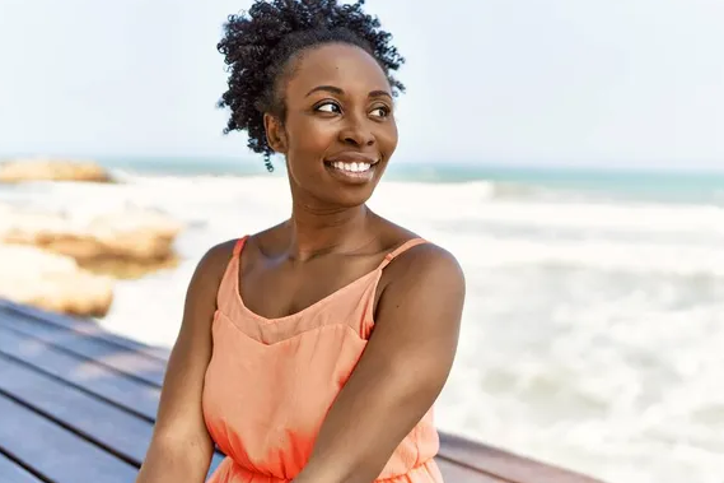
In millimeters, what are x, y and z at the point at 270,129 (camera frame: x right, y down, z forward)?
(-143, -175, 1274)

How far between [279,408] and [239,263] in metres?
0.30

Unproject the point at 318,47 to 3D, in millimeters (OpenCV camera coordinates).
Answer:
(-63, -283, 1193)

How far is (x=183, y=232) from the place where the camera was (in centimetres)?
1191

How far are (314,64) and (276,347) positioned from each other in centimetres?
41

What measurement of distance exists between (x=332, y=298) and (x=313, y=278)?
0.08 meters

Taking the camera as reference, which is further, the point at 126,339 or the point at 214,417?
the point at 126,339

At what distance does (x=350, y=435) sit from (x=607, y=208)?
16.4 meters

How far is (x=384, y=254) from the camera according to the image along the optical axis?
1.20m

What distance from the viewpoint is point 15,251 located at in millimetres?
6081

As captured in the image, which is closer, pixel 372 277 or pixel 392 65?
pixel 372 277

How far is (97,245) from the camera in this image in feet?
29.3

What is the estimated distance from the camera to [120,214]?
32.9 ft

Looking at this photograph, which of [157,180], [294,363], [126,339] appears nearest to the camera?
[294,363]

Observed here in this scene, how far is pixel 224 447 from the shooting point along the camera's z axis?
1.30 meters

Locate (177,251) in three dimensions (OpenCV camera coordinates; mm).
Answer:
(-2156, 119, 9556)

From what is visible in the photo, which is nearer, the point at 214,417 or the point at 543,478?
the point at 214,417

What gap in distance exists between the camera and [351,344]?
3.70 ft

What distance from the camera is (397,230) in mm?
1249

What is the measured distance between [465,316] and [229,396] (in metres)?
5.56

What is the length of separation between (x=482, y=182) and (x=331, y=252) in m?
20.3

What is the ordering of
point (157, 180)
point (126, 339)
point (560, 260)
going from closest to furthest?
point (126, 339) < point (560, 260) < point (157, 180)

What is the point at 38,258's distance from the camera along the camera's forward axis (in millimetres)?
6033
